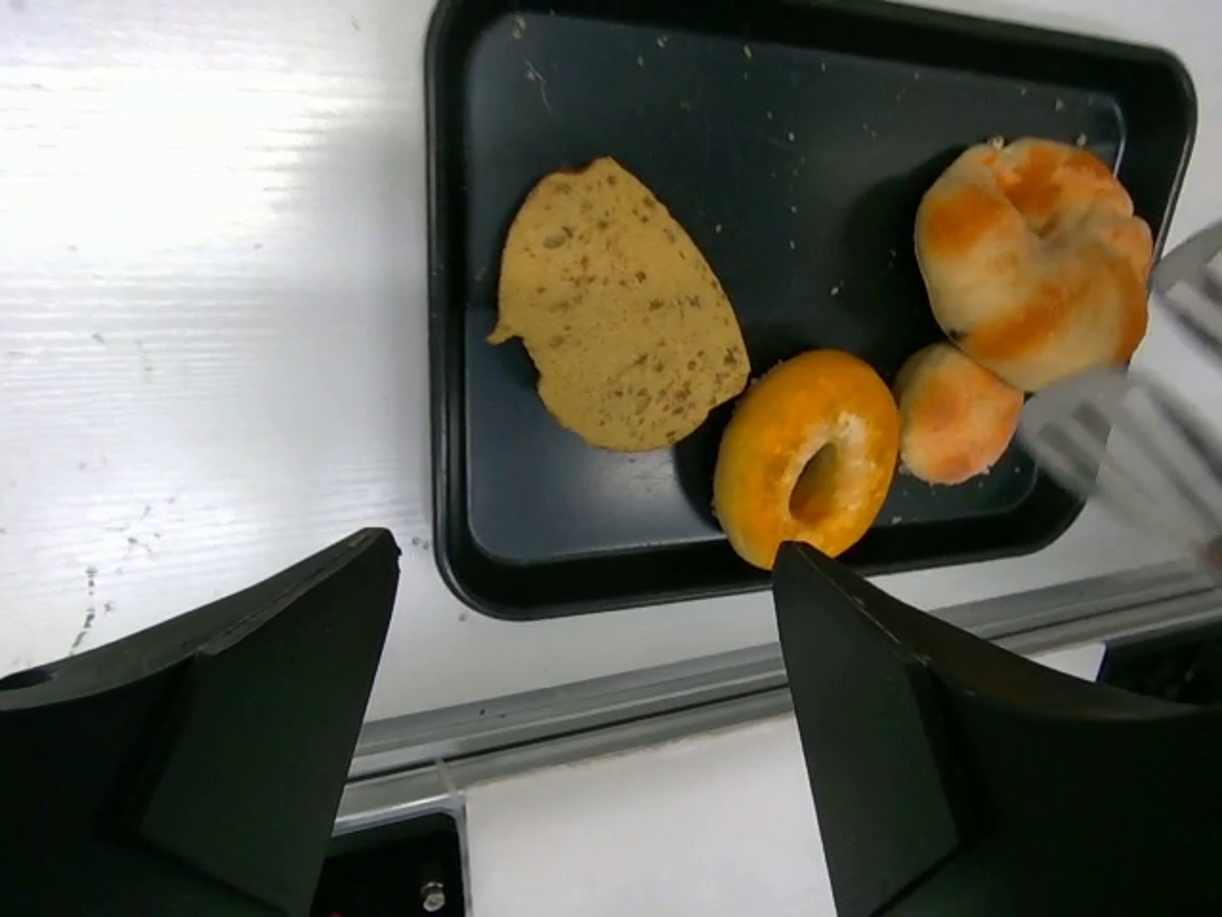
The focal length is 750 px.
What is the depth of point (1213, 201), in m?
0.386
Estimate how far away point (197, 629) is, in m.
0.091
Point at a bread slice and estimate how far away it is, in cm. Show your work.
Pixel: (617, 306)
Edges: (522, 210), (701, 419)
Size in the image = sqrt((701 - 522)^2 + (419 - 210)^2) = 275 px
Actual size: about 10.5 cm
Distance = focal length * actual size / size in the image = 750 * 10.5 / 275 = 28.6 cm
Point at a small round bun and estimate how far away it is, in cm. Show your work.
Pixel: (961, 411)
Edges: (895, 385), (999, 455)
Size in the image = sqrt((999 - 895)^2 + (455 - 385)^2) = 125 px
Actual size: about 6.0 cm
Distance = focal length * actual size / size in the image = 750 * 6.0 / 125 = 36.0 cm
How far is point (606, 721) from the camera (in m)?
0.375
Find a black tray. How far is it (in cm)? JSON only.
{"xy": [791, 128], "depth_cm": 29.8}
